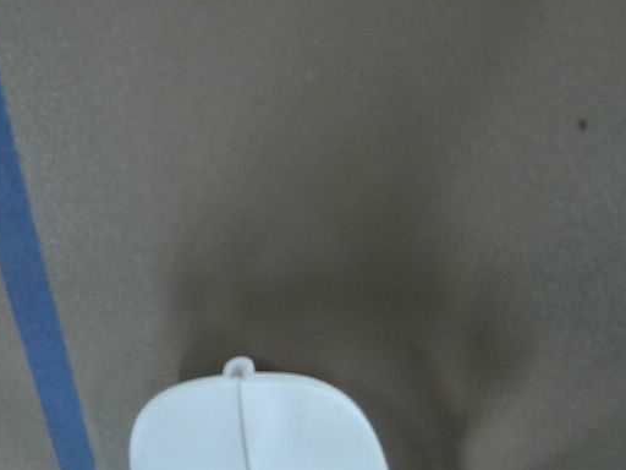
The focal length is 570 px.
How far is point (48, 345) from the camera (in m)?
0.133
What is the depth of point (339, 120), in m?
0.098
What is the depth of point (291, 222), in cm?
10.9
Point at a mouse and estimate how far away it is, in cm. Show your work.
Position in the image: (261, 448)
Opposite edges: (131, 436), (375, 436)
Size in the image = 375 - 131 = 244 px
Physical size ≈ 5.3 cm
Depth = focal length * physical size / size in the image = 570 * 5.3 / 244 = 12.4 cm
